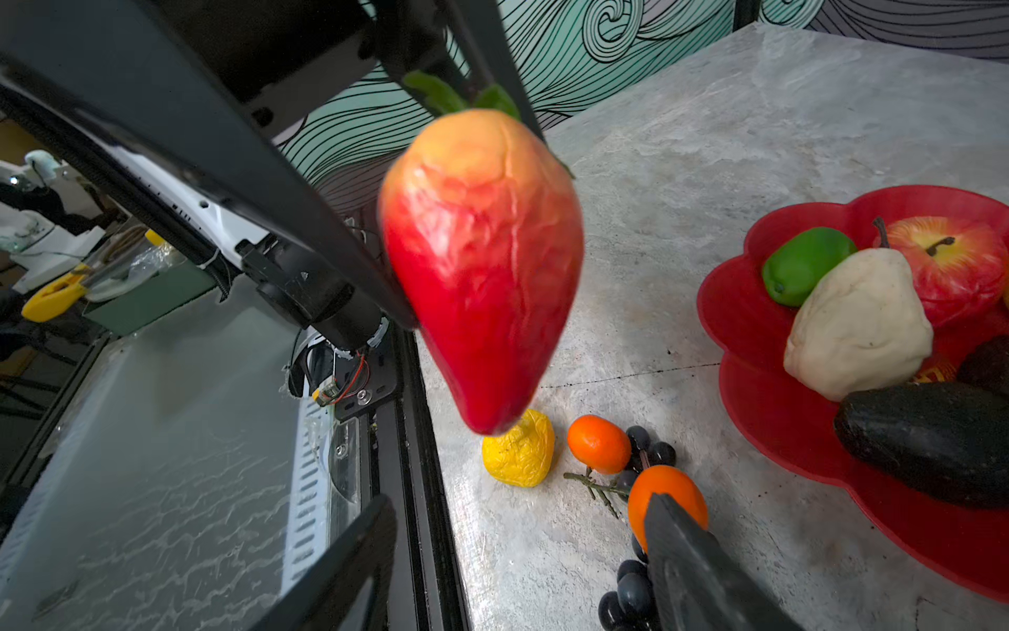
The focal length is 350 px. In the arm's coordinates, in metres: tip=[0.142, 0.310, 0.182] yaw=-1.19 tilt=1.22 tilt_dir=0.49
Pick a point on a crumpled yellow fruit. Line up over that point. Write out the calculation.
Crumpled yellow fruit: pixel (518, 449)
Spot straight below the gripper: (592, 592)
Offset right in the image ≈ -0.035 m
Offset up in the image ≈ 0.072 m
Image right, in the arm's axes = (cos(yaw), sin(yaw)) = (cos(-1.19), sin(-1.19)) = (0.372, -0.928)
Image up, in the arm's axes = (-sin(yaw), cos(yaw)) = (0.928, 0.372)
Move = offset right · image right + offset up · image up = -0.035 · (0.372, -0.928) + 0.072 · (0.928, 0.372) = (0.054, 0.059) m
New position = tip + move = (0.142, 0.310) + (0.054, 0.059) = (0.196, 0.369) m
Distance to move = √(0.054² + 0.059²) = 0.080 m
Already lined up (within 0.02 m)? 0.080 ≥ 0.02, so no
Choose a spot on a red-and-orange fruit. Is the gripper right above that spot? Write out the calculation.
Red-and-orange fruit: pixel (480, 272)
Spot straight below the gripper: (592, 592)
Offset right in the image ≈ 0.008 m, after correcting for the viewing angle (in raw pixels, the point is left of the landing spot)
Offset up in the image ≈ 0.028 m
Image right, in the arm's axes = (cos(yaw), sin(yaw)) = (cos(-1.19), sin(-1.19)) = (0.372, -0.928)
Image up, in the arm's axes = (-sin(yaw), cos(yaw)) = (0.928, 0.372)
Move = offset right · image right + offset up · image up = 0.008 · (0.372, -0.928) + 0.028 · (0.928, 0.372) = (0.029, 0.003) m
New position = tip + move = (0.142, 0.310) + (0.029, 0.003) = (0.171, 0.313) m
Distance to move = √(0.029² + 0.003²) = 0.029 m
Lined up (within 0.02 m)? 0.029 ≥ 0.02, so no
